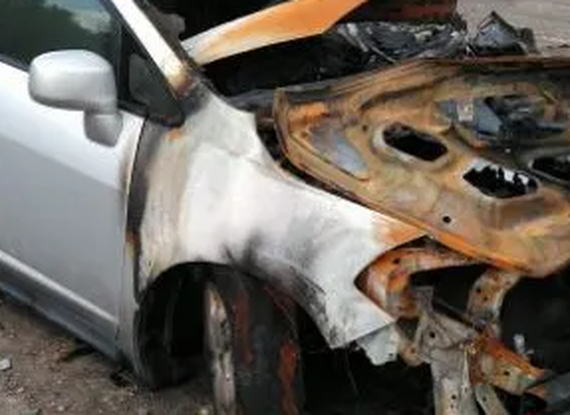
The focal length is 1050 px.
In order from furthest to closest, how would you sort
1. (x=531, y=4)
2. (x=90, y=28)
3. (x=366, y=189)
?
1. (x=531, y=4)
2. (x=90, y=28)
3. (x=366, y=189)

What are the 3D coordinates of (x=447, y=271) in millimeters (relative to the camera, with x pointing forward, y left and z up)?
(2925, -436, -172)

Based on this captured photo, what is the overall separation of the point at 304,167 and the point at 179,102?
0.49 meters

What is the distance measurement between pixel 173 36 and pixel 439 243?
1.12m

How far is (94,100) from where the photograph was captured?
3.10 m

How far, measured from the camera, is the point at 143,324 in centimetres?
335

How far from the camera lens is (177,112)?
3138 mm

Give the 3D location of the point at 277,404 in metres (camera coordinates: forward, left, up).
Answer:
(3.04, 0.02, -0.57)

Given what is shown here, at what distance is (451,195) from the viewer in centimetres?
288

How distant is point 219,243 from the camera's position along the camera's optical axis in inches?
118

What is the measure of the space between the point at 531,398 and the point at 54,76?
1.64 meters

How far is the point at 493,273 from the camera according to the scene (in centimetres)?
281

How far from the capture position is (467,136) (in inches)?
125

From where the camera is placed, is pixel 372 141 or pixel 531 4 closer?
pixel 372 141

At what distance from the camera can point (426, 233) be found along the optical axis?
2.74 metres

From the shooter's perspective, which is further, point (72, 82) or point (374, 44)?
point (374, 44)

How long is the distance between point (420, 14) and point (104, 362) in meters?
1.78

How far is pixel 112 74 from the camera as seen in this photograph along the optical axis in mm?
3147

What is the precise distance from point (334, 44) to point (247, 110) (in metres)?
0.83

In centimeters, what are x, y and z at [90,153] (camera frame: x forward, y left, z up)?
(330, 62, 17)

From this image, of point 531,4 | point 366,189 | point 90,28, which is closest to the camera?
point 366,189

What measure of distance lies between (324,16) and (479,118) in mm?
587
